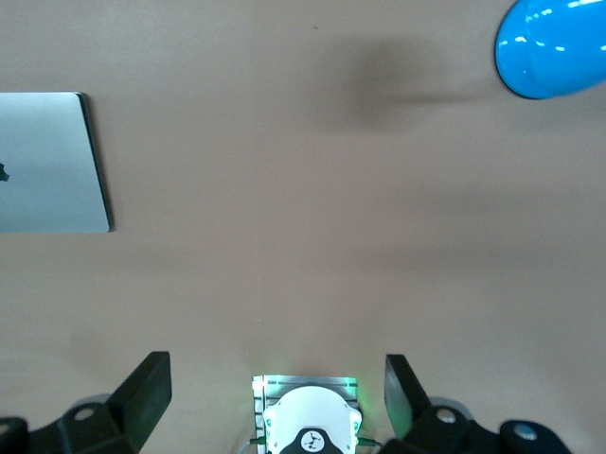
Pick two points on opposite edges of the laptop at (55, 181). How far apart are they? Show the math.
Real size: about 21.4 cm
Opposite edges: (55, 93), (55, 232)
Size in pixels = 232 - 93 = 139 px
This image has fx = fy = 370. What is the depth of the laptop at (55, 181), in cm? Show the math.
Distance from the camera = focal length * real size / size in pixels = 370 * 21.4 / 139 = 57.0 cm
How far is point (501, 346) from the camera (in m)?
0.651
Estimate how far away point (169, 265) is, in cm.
60.8
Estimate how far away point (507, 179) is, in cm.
54.9
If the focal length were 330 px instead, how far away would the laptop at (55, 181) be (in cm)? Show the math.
Distance from the camera = focal length * real size / size in pixels = 330 * 21.4 / 139 = 50.8 cm
